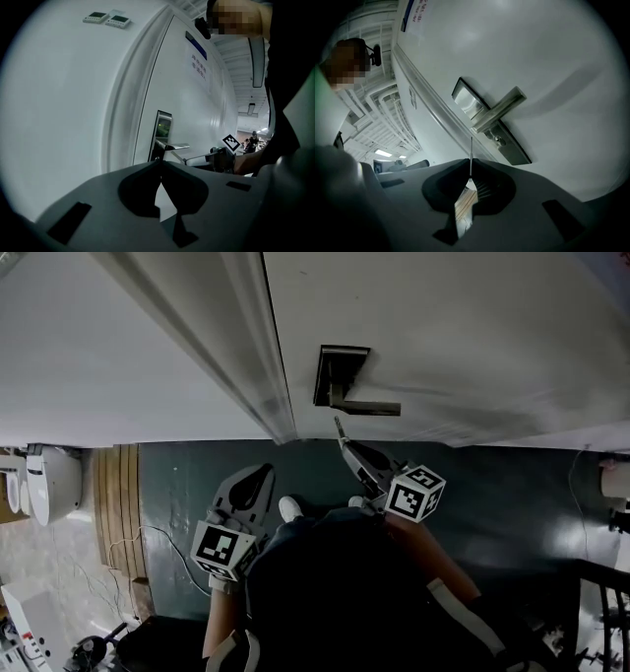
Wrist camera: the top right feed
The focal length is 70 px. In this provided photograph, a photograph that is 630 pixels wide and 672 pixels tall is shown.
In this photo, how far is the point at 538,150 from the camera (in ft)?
0.507

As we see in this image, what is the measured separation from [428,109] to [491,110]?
0.335 metres

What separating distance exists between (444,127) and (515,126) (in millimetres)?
285

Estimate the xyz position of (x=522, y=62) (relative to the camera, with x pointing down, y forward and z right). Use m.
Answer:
(-0.106, 0.091, 0.085)

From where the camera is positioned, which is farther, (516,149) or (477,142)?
(477,142)

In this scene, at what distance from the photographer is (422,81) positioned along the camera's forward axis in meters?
0.283

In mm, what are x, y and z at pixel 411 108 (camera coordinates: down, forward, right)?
(-189, 743, -743)

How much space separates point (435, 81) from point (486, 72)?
0.655 ft

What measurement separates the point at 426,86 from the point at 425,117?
0.321m

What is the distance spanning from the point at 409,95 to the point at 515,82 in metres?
0.771

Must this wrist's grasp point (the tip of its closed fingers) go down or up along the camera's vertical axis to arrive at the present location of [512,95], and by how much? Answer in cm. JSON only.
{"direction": "up", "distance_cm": 8.8}

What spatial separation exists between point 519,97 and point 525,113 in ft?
0.267

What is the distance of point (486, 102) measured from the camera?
177 millimetres

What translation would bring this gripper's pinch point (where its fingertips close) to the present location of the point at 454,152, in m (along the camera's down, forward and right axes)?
(0.153, 0.410, -0.125)

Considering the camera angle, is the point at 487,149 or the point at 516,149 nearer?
the point at 516,149

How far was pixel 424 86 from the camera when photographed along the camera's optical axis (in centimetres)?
29.0

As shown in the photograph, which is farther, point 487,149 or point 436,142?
point 436,142

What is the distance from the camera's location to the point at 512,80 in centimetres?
11.8

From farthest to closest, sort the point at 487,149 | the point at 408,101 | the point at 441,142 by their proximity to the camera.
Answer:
the point at 408,101 → the point at 441,142 → the point at 487,149

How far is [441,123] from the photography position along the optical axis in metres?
0.327

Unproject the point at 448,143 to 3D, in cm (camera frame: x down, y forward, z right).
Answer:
(13.6, 48.6, -16.4)

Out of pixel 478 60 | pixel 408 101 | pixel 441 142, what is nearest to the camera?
pixel 478 60

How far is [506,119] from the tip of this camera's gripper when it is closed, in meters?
0.127

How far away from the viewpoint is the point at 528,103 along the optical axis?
0.123m

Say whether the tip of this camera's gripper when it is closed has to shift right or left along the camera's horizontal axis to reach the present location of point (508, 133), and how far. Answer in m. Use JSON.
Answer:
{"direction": "right", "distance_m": 0.100}

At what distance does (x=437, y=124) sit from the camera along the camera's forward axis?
0.437 metres

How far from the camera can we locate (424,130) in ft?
2.580
